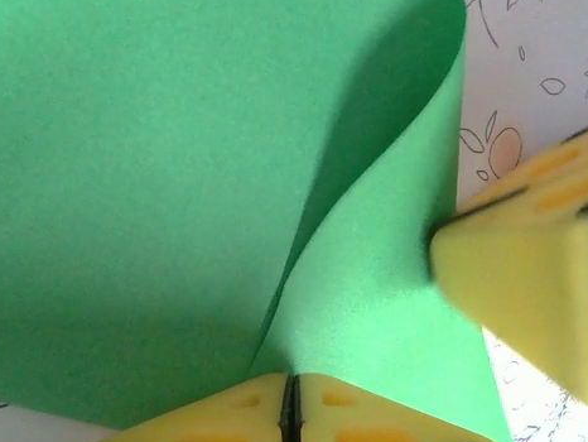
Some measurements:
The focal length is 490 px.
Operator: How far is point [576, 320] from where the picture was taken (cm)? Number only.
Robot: 7.7
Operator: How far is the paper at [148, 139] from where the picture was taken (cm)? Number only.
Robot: 7.5
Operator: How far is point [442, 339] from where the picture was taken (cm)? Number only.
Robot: 11.5
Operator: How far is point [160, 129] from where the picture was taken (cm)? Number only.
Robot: 7.6
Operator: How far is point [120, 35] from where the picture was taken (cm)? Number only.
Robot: 7.1
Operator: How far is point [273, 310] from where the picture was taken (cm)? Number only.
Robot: 9.1
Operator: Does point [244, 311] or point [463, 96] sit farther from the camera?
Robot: point [463, 96]
